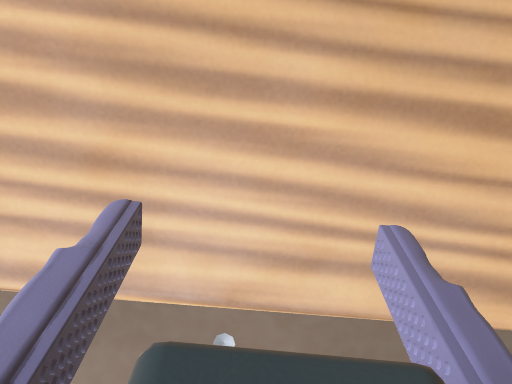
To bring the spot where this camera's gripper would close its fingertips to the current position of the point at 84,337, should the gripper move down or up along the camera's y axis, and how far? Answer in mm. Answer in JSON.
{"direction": "down", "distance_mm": 19}

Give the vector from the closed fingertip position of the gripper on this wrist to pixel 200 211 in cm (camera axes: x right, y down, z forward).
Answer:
(-2.6, -0.6, 4.9)

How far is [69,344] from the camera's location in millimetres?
101

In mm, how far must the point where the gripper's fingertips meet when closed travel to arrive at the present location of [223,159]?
52

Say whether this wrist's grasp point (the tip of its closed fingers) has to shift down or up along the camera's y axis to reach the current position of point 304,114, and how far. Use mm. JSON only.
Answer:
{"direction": "up", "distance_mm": 47}

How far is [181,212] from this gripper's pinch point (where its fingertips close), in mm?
60

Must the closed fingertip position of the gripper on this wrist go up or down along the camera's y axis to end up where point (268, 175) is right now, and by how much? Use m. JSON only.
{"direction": "up", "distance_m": 0.022}

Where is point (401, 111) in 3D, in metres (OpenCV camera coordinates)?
(0.061, -0.033, 0.200)

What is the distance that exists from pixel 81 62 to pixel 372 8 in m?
0.117

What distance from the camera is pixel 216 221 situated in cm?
21.8

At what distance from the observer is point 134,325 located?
1101mm

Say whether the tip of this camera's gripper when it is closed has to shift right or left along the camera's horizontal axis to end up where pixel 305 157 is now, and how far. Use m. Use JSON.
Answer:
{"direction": "right", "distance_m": 0.020}

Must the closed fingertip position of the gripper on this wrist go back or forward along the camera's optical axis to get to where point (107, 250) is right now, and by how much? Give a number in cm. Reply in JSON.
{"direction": "back", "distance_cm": 3.8}

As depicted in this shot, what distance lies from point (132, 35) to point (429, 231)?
6.05 inches

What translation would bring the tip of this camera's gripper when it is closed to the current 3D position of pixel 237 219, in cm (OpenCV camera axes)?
(-0.9, -0.2, 5.0)

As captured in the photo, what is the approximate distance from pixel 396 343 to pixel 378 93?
1.037m

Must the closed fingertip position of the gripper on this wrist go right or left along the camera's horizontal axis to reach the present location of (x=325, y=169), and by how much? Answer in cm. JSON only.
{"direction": "right", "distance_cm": 2.9}

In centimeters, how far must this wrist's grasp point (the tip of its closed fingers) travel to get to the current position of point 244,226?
5.2

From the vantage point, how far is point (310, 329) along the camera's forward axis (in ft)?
3.621

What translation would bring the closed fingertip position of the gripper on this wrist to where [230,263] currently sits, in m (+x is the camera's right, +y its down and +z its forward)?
(-0.013, 0.019, 0.058)
